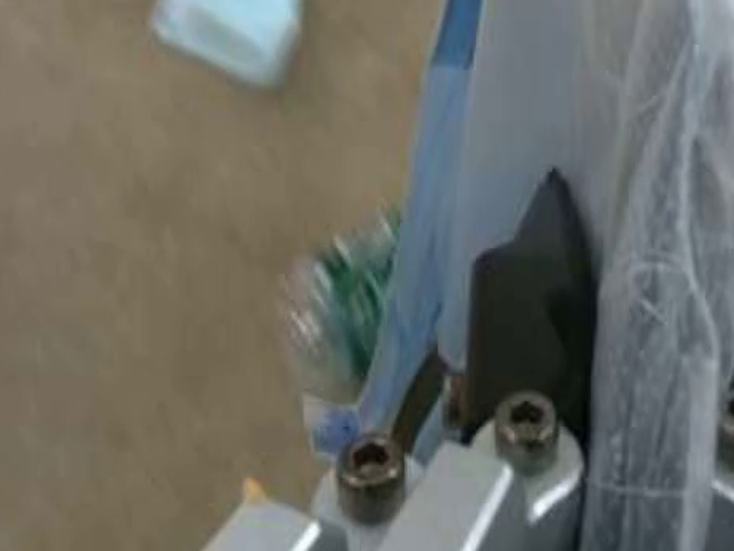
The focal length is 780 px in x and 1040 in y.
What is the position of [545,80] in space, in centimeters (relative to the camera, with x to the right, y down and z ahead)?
(3.0, -2.4, 12.6)

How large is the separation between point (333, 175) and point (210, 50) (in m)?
0.095

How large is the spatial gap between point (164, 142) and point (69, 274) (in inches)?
3.08

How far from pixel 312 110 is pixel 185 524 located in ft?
0.668

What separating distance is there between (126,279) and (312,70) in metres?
0.152

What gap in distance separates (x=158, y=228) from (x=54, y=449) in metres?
0.104

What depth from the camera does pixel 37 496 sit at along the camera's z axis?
42.8cm

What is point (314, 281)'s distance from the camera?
1.446 ft

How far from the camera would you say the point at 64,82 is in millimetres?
493

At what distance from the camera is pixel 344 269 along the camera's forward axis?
435 mm

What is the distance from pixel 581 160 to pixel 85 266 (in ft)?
1.293

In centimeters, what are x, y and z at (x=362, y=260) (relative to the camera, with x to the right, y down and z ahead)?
(-0.1, -0.6, 43.8)

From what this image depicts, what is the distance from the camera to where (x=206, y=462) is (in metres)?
0.445

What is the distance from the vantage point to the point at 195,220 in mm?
482

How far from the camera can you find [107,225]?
473 mm

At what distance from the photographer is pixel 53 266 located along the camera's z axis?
1.515 ft

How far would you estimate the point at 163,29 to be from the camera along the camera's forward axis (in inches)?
19.97

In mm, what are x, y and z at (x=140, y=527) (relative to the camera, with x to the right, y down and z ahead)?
(-113, 97, 431)
